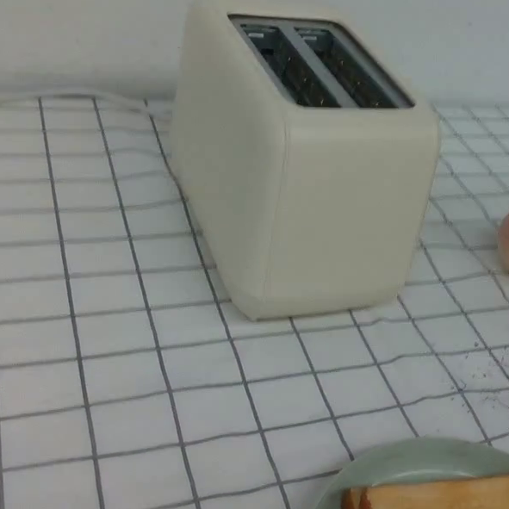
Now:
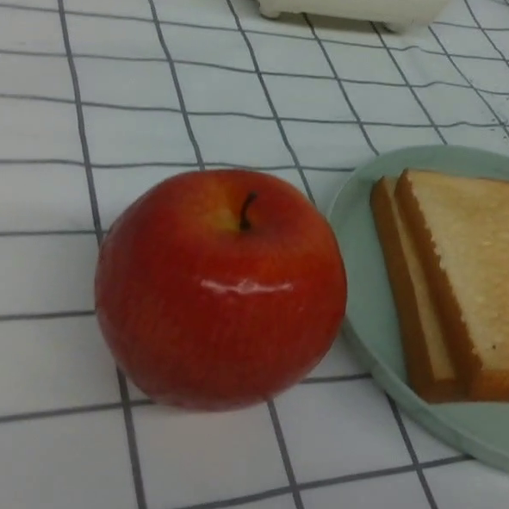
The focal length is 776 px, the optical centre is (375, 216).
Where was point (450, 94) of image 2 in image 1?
[414, 366]
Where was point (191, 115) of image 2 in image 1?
[188, 446]
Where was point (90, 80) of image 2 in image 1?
[104, 429]
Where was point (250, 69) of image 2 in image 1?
[237, 381]
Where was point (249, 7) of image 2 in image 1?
[237, 311]
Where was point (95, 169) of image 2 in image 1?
out of view
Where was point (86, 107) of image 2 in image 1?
[102, 460]
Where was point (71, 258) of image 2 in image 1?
out of view
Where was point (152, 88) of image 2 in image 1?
[155, 424]
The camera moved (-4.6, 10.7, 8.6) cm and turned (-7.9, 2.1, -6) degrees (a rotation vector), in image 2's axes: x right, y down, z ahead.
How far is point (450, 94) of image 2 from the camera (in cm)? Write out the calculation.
Match in image 1: (414, 366)
Lens distortion: small
Corrected for the turn = (414, 366) rotated by (7.9, -2.1, 6) degrees = (375, 259)
Parallax in y = 259 - 94 = 165 px
Pixels from centre = 259 - 216 = 43 px
Depth = (focal length * move down - pixels from centre * move ahead) / parallax = (776 * 10.7 - 43 * 8.6) / 165 = (8303.2 - 369.8) / 165 = 7933.4 / 165 = 48.1 cm
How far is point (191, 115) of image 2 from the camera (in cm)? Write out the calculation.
Match in image 1: (188, 446)
Lens distortion: small
Corrected for the turn = (188, 446) rotated by (7.9, -2.1, 6) degrees = (146, 314)
Parallax in y = 314 - 115 = 199 px
Pixels from centre = 314 - 216 = 98 px
Depth = (focal length * move down - pixels from centre * move ahead) / parallax = (776 * 10.7 - 98 * 8.6) / 199 = (8303.2 - 842.8) / 199 = 7460.4 / 199 = 37.5 cm
